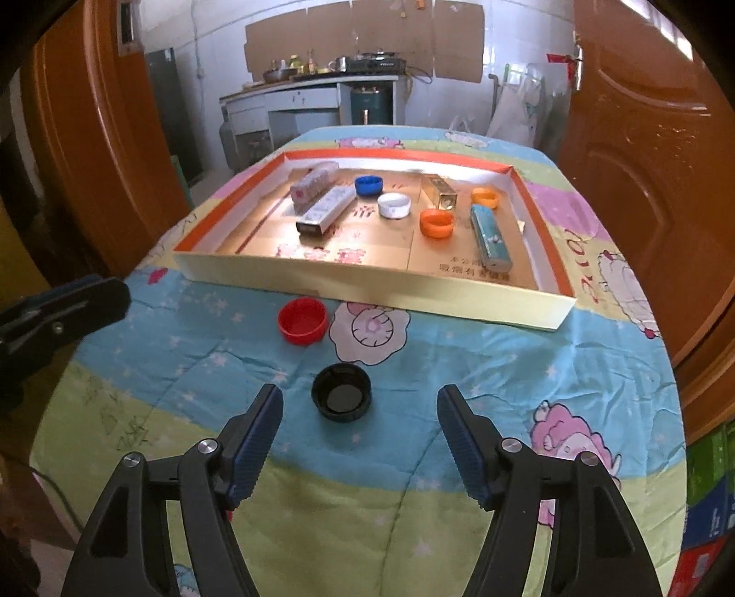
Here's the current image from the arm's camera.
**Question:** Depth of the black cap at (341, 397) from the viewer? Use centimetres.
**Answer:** 14 centimetres

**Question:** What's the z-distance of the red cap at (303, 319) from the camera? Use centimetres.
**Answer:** 18 centimetres

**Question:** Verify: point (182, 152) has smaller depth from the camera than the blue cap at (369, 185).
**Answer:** no

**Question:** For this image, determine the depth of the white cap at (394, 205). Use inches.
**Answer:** 10 inches

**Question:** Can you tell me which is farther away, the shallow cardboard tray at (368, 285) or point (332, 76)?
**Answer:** point (332, 76)

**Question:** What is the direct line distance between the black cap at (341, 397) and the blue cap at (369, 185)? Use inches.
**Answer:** 9 inches

